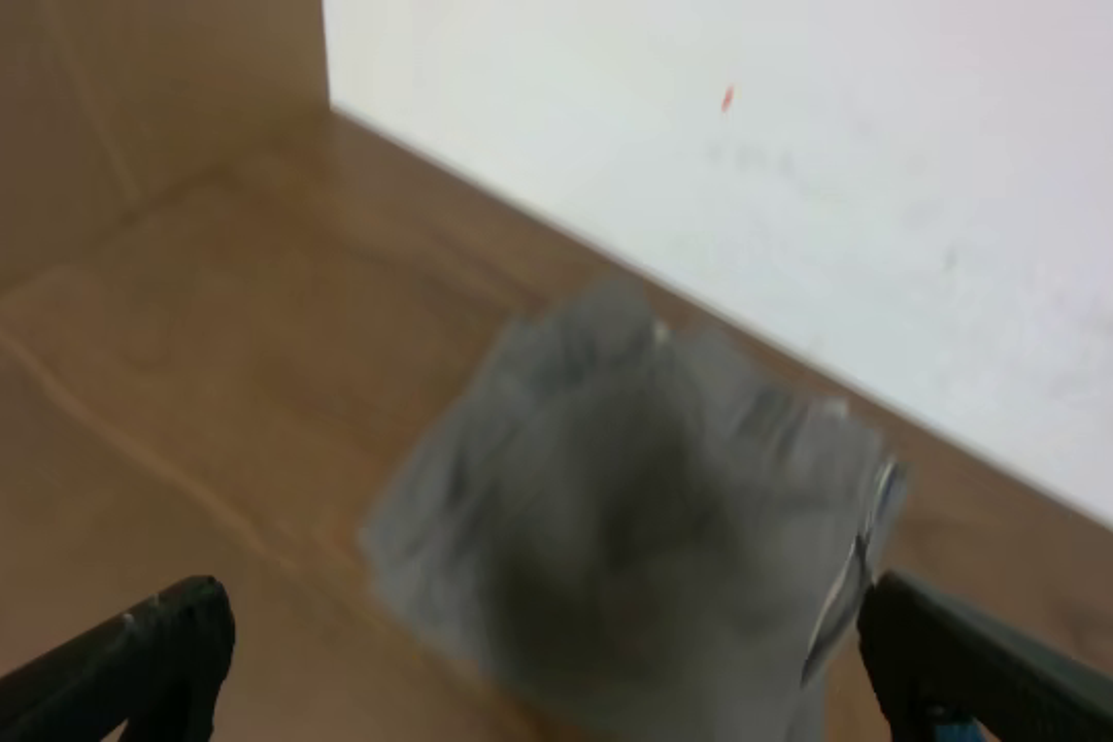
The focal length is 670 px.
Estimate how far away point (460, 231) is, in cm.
56.7
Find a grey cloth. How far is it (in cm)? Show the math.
Position in the image: (637, 508)
Edges: (445, 415), (840, 634)
Apparent span = √((840 − 445)² + (634 − 415)²) = 452 px
Actual span ≈ 25.3 cm
Depth = focal length × actual span / apparent span = 670 × 25.3 / 452 = 37.5 cm
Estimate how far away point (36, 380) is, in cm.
41.6
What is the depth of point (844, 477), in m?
0.371
